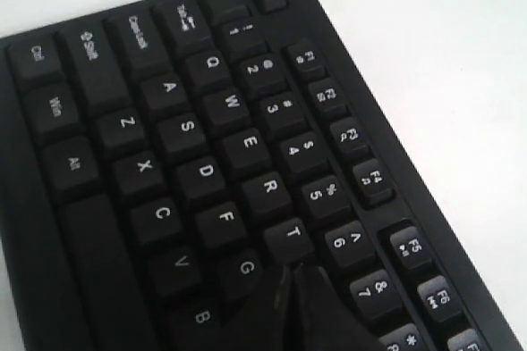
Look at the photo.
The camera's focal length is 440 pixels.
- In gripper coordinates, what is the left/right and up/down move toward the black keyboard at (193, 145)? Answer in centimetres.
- 3.4 centimeters to the left, then 3.6 centimeters up
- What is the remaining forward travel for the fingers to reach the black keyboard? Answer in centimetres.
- 5.5 centimeters
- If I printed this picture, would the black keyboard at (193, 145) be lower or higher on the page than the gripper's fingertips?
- higher
